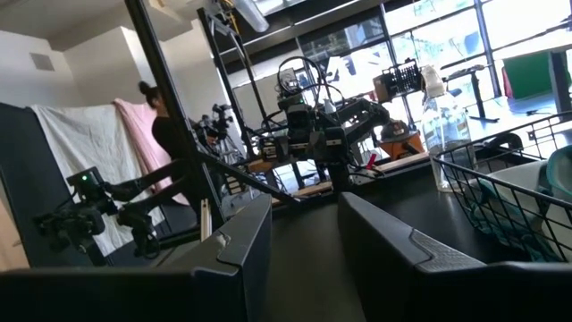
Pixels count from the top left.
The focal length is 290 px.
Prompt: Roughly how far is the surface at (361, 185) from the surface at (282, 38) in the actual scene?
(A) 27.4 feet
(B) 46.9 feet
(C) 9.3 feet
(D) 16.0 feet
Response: D

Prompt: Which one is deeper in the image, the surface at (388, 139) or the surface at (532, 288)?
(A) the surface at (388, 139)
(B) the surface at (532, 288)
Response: A

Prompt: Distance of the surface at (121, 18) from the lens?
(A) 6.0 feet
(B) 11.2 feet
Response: B

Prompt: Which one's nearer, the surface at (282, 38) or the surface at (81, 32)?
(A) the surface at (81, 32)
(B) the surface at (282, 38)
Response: A

